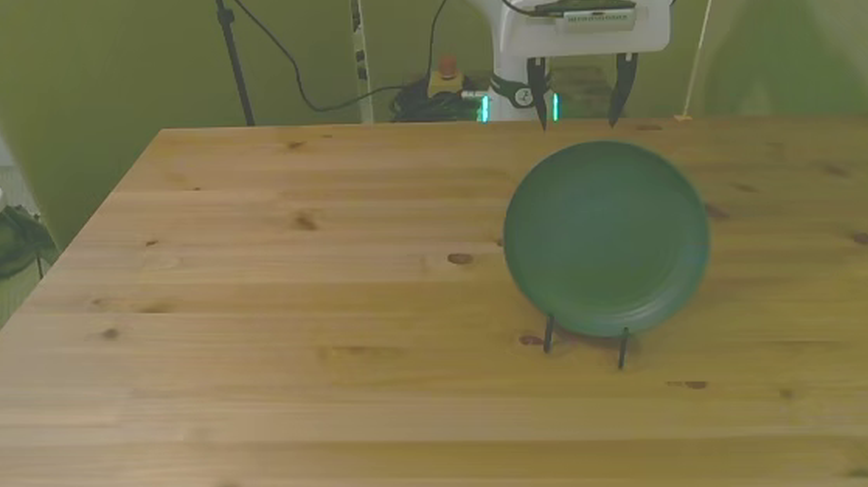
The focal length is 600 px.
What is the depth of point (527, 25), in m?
0.699
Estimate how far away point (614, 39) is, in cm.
70.3
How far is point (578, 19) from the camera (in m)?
0.696
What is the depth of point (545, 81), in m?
0.737
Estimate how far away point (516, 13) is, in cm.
68.7
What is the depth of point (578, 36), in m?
0.703
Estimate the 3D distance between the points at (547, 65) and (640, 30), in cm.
11.2
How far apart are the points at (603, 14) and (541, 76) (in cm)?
10.0
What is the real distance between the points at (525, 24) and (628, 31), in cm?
11.8
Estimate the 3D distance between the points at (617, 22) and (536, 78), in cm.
11.1
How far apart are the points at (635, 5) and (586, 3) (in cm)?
6.1
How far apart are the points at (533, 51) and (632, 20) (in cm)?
11.7
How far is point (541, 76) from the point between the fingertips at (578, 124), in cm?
8.8
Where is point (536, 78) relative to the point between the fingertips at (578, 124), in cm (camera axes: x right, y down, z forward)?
-6.0, -5.4, -3.9
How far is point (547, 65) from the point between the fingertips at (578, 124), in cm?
9.6
